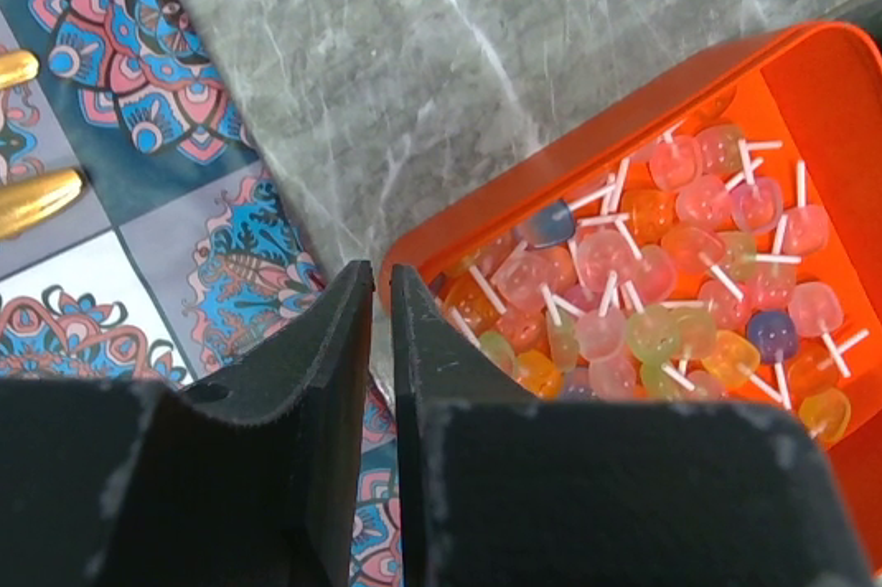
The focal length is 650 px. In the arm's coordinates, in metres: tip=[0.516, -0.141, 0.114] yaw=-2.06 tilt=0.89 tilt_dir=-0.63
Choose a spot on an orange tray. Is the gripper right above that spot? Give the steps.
Orange tray: pixel (810, 83)
Spot straight below the gripper: (348, 248)
Error right in the picture ≈ 0.173 m
Error up in the picture ≈ 0.065 m
Picture right, in the arm's axes = (cos(yaw), sin(yaw)) = (cos(-2.06), sin(-2.06)) = (-0.470, -0.883)
Picture up, in the arm's axes = (-sin(yaw), cos(yaw)) = (0.883, -0.470)
Move = error right × picture right + error up × picture up = 0.173 × (-0.470, -0.883) + 0.065 × (0.883, -0.470) = (-0.024, -0.183) m
Goal = tip + move = (0.516, -0.141) + (-0.024, -0.183) = (0.492, -0.324) m
Distance to move = √((-0.024)² + (-0.183)²) = 0.185 m
Lined up (within 0.02 m)? 0.185 ≥ 0.02, so no
